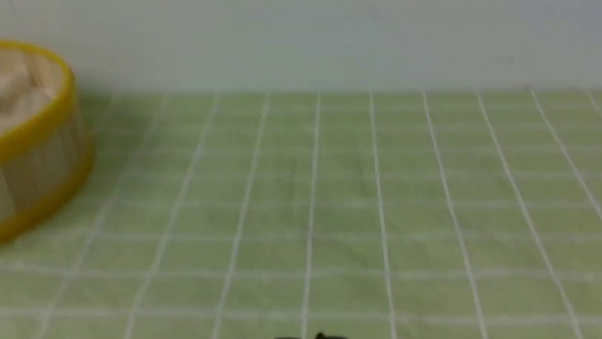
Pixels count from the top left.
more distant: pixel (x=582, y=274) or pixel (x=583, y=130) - Pixel (x=583, y=130)
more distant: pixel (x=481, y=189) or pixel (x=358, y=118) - Pixel (x=358, y=118)
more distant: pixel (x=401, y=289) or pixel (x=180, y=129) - Pixel (x=180, y=129)
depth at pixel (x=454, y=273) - 39.0 cm
